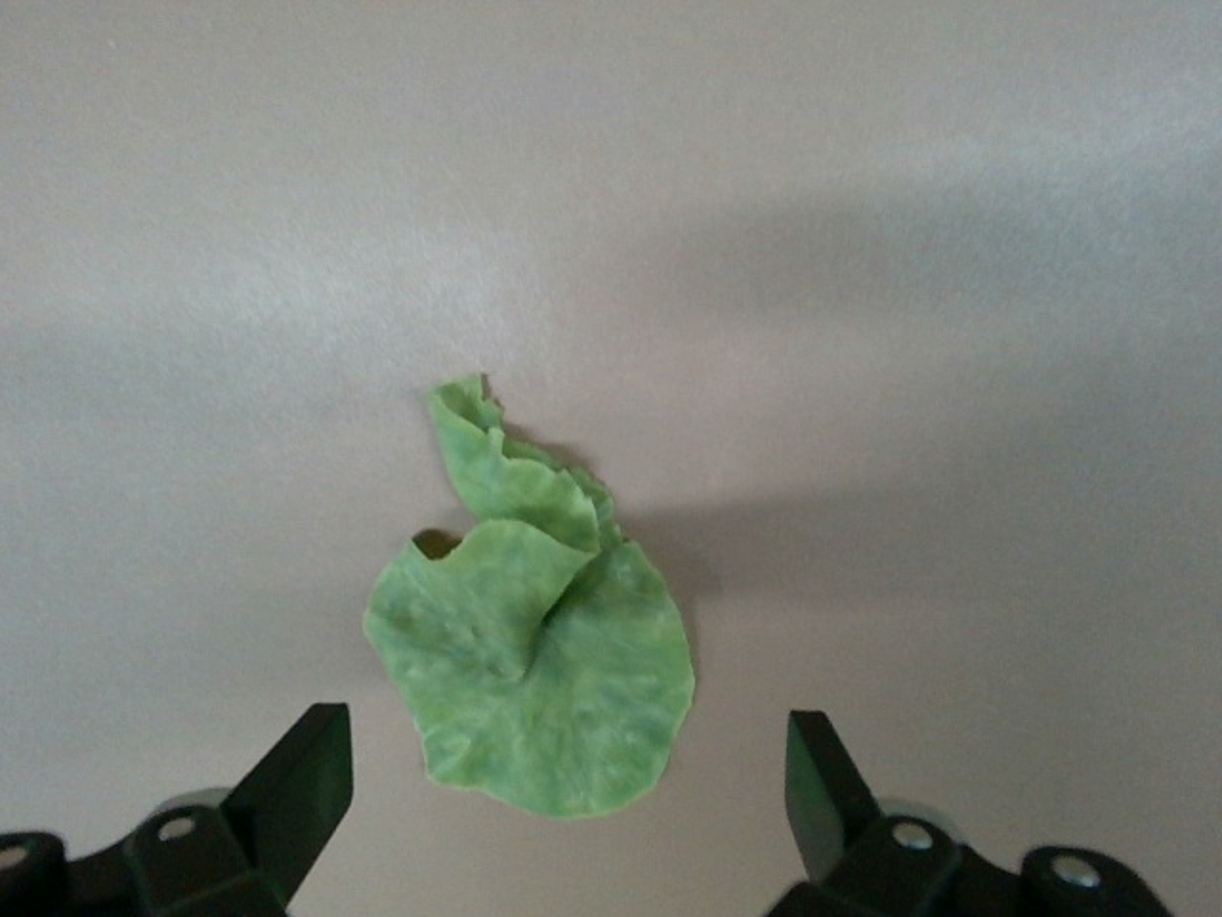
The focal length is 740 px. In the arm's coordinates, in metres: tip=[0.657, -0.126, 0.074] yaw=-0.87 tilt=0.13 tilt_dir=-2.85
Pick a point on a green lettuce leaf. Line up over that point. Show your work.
Green lettuce leaf: at (531, 644)
Going straight down, the gripper lands at: (595, 616)
Offset right in the picture ≈ -0.021 m
Offset up in the picture ≈ -0.009 m
Picture right, in the arm's axes = (cos(yaw), sin(yaw)) = (cos(-0.87), sin(-0.87)) = (0.645, -0.764)
Picture up, in the arm's axes = (-sin(yaw), cos(yaw)) = (0.764, 0.645)
Move = offset right × picture right + offset up × picture up = -0.021 × (0.645, -0.764) + (-0.009) × (0.764, 0.645) = (-0.020, 0.010) m
Goal = tip + move = (0.657, -0.126) + (-0.020, 0.010) = (0.637, -0.116) m
Distance to move = √((-0.020)² + 0.010²) = 0.022 m
Lined up to begin with (within 0.02 m)? 0.022 ≥ 0.02, so no
